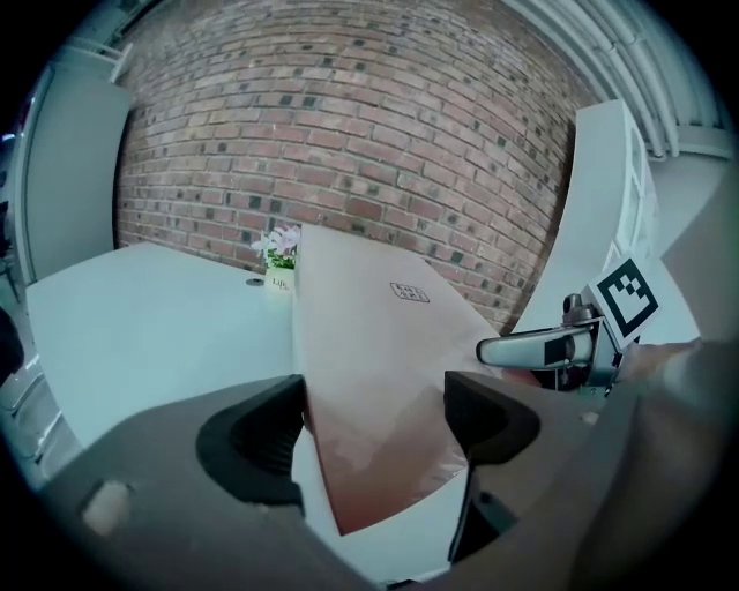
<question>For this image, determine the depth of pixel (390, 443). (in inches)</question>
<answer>Relative to the camera, pixel (390, 443) sits at a depth of 2.8 inches.</answer>
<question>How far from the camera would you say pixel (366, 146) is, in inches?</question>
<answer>From where the picture was taken, pixel (366, 146) is about 16.7 inches away.</answer>
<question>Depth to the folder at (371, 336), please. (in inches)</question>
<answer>The image puts the folder at (371, 336) at a depth of 4.4 inches.</answer>
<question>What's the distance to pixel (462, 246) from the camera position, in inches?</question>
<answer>The estimated depth of pixel (462, 246) from the camera is 22.2 inches.</answer>
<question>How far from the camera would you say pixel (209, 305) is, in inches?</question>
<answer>From where the picture was taken, pixel (209, 305) is about 12.6 inches away.</answer>
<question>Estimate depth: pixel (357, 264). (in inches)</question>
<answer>The estimated depth of pixel (357, 264) from the camera is 6.4 inches.</answer>
